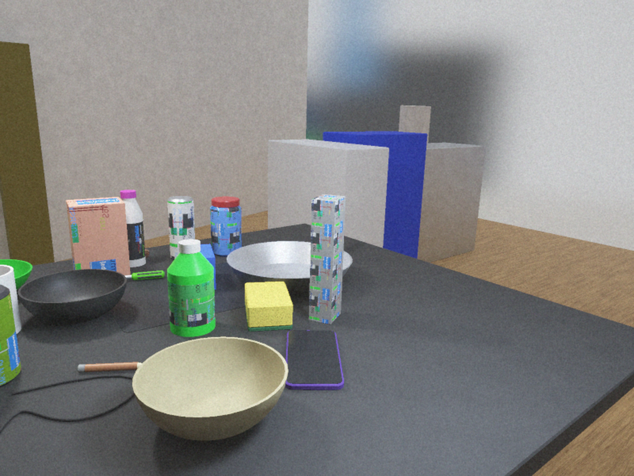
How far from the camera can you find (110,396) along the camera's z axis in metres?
0.553

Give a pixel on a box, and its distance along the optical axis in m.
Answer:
(98, 234), 0.886 m

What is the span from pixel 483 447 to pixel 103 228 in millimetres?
724

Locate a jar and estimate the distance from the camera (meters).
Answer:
(225, 225), 1.055 meters

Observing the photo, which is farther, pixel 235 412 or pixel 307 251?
pixel 307 251

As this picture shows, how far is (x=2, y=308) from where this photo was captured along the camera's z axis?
552mm

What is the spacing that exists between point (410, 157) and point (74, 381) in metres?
2.245

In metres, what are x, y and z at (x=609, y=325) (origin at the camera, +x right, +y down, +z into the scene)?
(0.469, 0.140, 0.777)

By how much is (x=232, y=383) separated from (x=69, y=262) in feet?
2.037

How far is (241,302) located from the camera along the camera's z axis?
0.827 meters

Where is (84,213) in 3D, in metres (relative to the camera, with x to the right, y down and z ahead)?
(-0.415, -0.043, 0.865)

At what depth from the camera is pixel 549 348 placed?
694 mm

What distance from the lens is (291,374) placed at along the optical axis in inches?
23.33

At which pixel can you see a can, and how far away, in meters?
(180,221), 1.014 meters

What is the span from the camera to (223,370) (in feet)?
1.886

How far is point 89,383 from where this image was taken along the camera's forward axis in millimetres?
577

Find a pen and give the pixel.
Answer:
(108,366)

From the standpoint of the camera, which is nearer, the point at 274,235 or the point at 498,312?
the point at 498,312

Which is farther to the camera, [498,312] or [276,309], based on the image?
[498,312]

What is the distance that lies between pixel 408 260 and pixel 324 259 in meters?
0.407

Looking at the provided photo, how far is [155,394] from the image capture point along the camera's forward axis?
51.8 centimetres
